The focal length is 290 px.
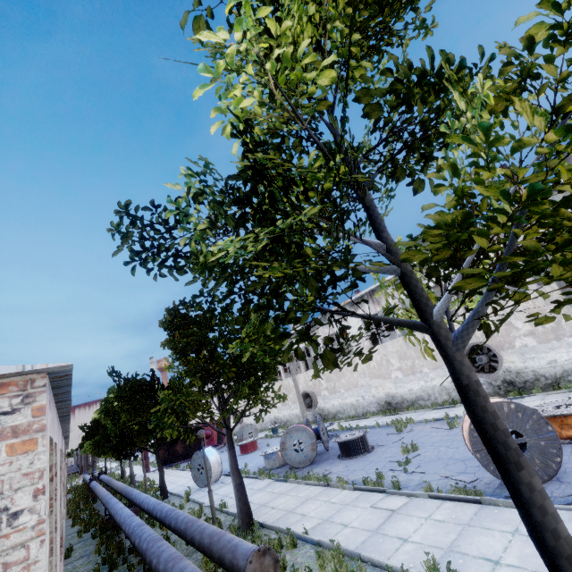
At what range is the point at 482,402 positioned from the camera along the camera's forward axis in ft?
10.6

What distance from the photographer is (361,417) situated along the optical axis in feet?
82.0

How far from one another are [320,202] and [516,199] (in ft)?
8.33

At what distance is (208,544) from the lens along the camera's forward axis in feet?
22.3

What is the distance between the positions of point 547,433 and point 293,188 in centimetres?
926

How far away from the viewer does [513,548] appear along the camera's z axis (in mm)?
5539

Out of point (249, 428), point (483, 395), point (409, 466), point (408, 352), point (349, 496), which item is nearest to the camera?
point (483, 395)

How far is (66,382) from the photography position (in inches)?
180

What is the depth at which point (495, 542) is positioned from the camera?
19.1 feet

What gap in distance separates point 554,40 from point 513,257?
5.90ft

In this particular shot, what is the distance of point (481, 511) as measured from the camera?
22.9 feet

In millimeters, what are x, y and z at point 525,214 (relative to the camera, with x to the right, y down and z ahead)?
(2493, -750, 2982)

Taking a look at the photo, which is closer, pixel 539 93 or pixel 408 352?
pixel 539 93

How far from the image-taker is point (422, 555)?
609 cm

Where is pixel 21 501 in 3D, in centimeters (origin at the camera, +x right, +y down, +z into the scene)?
(-292, 238, 315)

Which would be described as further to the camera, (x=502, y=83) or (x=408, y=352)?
(x=408, y=352)

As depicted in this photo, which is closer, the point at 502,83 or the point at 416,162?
the point at 502,83

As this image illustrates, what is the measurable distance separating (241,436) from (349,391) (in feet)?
38.8

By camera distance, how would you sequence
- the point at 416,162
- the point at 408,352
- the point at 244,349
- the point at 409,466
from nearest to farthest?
the point at 244,349
the point at 416,162
the point at 409,466
the point at 408,352

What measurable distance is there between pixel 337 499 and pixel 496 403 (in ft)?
20.7

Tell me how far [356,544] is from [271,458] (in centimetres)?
1119

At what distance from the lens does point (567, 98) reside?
223 centimetres

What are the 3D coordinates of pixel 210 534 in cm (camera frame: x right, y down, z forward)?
(-185, 611, 702)
